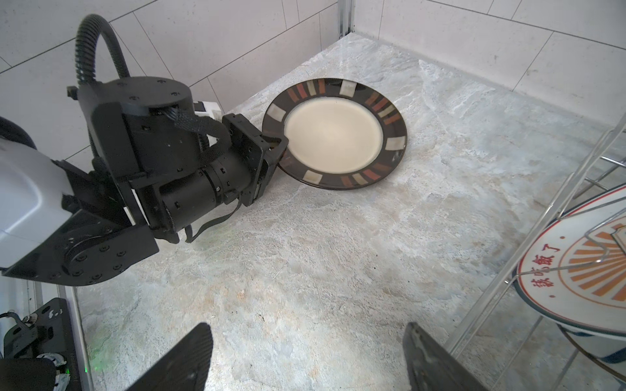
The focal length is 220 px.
Please give the horizontal and the vertical move that line up the jaws with the brown-rimmed beige plate near (333, 137). Use a full sentence.
=> Centering the claw on the brown-rimmed beige plate near (333, 137) means moving it 6 centimeters to the right and 2 centimeters up.
Forward gap along the gripper's pointing direction between gripper tips and the brown-rimmed beige plate near (333, 137)? Use a full sentence.
=> The gripper's remaining advance to be level with the brown-rimmed beige plate near (333, 137) is 32 centimeters.
